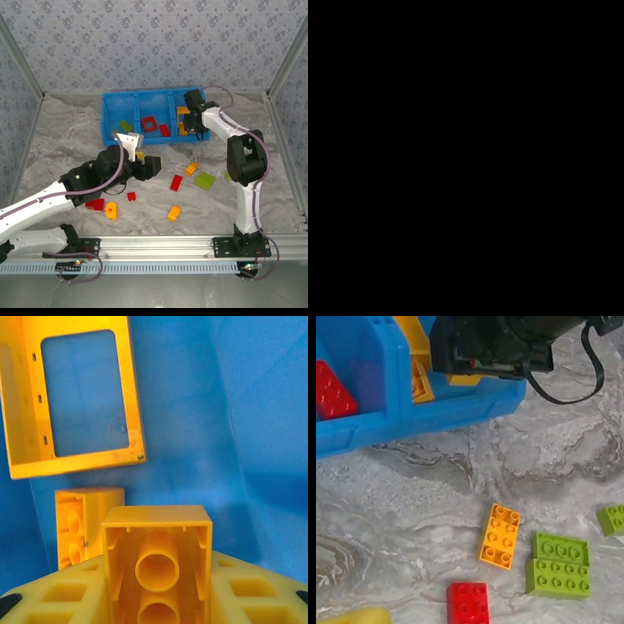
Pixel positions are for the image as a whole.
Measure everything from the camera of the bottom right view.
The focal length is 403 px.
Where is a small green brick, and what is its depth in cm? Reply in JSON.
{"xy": [615, 519], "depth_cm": 47.3}
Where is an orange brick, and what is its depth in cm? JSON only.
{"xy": [500, 535], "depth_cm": 39.3}
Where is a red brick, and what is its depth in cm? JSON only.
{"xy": [324, 389], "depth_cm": 38.2}
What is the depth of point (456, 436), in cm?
45.5
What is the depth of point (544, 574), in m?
0.392
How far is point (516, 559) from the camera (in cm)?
40.9
